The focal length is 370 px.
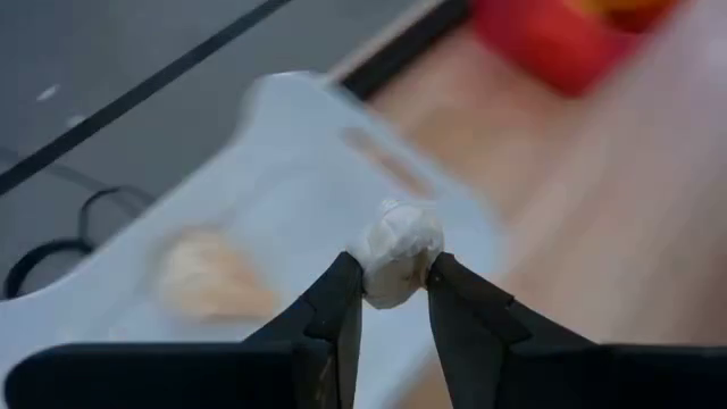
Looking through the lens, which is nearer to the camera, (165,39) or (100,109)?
(100,109)

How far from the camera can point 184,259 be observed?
194 mm

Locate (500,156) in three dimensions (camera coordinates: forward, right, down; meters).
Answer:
(0.263, 0.096, -0.037)

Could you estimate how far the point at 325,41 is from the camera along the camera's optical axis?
1.479 m

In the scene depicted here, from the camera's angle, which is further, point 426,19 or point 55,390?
point 426,19

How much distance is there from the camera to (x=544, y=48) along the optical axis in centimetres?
26.4

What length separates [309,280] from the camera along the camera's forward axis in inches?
8.59

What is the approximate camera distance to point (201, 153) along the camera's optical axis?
4.179 ft

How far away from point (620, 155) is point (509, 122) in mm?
82

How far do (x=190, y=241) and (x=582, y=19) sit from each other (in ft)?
0.895

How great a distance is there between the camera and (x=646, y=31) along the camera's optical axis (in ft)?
0.739

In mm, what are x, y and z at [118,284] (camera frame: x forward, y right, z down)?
(181, -123, 38)

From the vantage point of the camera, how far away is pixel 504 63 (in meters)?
0.296

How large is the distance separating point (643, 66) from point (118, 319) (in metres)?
0.403

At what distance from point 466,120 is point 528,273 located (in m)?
0.118

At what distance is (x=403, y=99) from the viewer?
282mm

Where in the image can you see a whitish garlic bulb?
(397, 252)

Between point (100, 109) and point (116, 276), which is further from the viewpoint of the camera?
point (100, 109)
